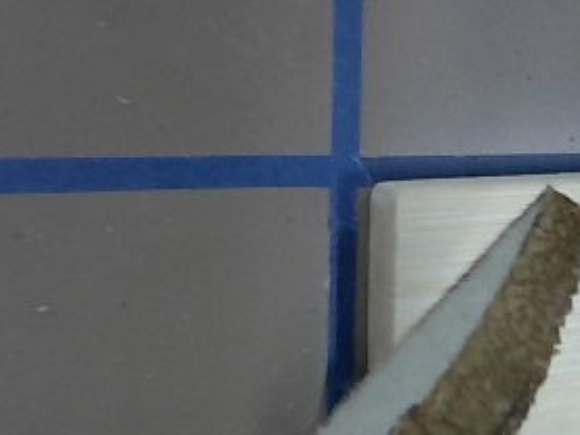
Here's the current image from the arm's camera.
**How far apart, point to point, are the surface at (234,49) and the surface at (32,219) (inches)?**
around 3.0 in

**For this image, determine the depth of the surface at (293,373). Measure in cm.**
around 31.4 cm

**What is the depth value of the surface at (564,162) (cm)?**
around 33.8 cm

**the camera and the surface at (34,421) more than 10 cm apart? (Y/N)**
Y

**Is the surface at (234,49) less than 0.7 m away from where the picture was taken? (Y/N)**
Y

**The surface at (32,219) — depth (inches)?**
around 10.9 in

